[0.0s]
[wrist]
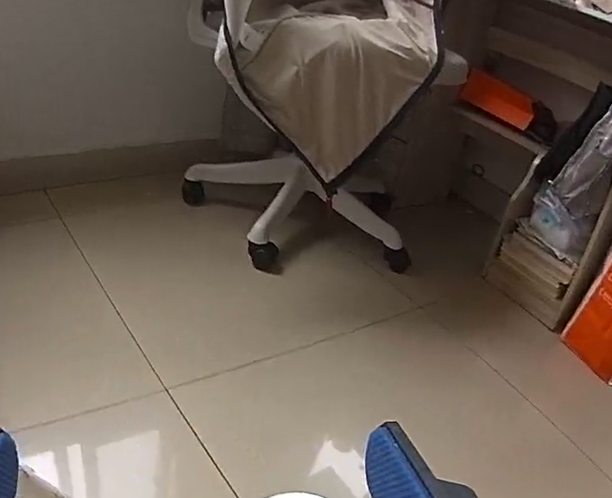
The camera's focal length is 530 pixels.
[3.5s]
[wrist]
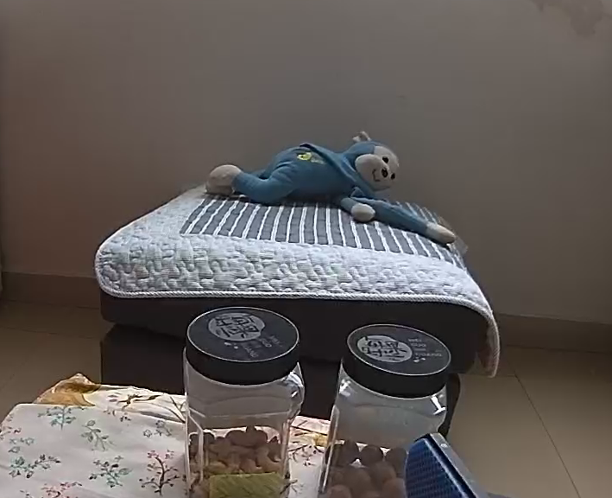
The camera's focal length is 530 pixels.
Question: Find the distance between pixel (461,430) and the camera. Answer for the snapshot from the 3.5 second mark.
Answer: 101.1 centimetres.

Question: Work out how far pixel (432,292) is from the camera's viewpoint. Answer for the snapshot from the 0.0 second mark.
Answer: 118.1 centimetres.

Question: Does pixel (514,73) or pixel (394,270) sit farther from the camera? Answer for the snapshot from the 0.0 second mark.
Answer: Pixel (514,73).

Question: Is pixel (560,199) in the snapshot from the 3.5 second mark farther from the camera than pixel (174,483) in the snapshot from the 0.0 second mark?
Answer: Yes.

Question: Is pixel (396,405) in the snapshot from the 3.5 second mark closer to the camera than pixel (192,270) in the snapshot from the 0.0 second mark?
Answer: Yes.

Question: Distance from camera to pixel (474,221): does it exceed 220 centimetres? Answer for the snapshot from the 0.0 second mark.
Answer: No.

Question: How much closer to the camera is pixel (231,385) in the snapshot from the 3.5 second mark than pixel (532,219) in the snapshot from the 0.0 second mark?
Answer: 80.6 centimetres.

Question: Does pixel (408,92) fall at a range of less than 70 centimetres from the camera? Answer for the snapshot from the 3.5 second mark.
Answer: No.

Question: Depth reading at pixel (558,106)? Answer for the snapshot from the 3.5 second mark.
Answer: 121.4 centimetres.

